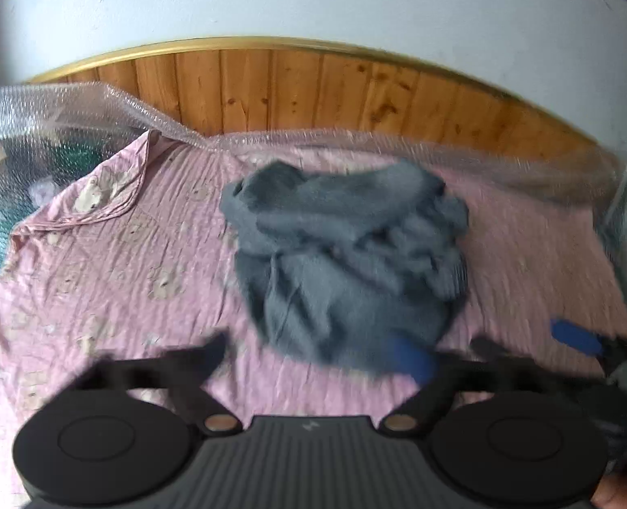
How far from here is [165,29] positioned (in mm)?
376

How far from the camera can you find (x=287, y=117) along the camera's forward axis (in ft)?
1.72

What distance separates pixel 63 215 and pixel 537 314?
2.651ft

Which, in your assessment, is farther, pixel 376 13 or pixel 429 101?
pixel 429 101

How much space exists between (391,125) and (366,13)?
0.727ft

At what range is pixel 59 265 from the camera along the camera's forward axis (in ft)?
1.12

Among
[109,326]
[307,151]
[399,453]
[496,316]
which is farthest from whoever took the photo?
[307,151]

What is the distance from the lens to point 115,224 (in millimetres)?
408

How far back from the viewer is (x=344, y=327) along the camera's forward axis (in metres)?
0.31

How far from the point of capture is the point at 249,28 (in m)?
0.40

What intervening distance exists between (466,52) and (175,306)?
61.0cm

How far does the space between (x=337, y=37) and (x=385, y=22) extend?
0.282ft

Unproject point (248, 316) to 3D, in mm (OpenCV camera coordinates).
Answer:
(-76, 73, 344)

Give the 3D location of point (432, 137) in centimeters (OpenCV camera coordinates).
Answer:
(23.3, -23.2, 53.6)

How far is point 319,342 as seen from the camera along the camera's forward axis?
304 millimetres

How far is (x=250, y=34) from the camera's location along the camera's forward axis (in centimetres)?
40.3

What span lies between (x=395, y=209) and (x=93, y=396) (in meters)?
0.32

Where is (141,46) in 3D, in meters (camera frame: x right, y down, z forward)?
(-0.314, -0.388, 0.394)

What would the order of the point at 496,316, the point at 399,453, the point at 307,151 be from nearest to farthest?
1. the point at 399,453
2. the point at 496,316
3. the point at 307,151

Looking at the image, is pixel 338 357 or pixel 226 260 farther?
pixel 226 260

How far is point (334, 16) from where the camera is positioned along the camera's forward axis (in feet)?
1.24

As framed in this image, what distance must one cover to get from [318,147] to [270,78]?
166 millimetres

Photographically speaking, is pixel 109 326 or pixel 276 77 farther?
pixel 276 77
